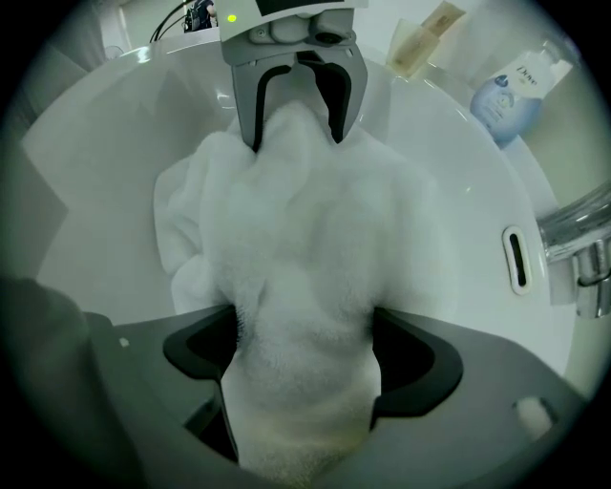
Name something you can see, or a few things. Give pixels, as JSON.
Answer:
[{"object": "thick towel ridge", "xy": [305, 220]}]

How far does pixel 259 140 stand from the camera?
0.413 feet

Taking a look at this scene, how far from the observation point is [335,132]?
143 mm

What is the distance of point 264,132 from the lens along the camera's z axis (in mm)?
125

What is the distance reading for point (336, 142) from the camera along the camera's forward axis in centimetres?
14.6

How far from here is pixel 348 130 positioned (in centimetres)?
14.3

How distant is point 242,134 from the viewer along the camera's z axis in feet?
0.377
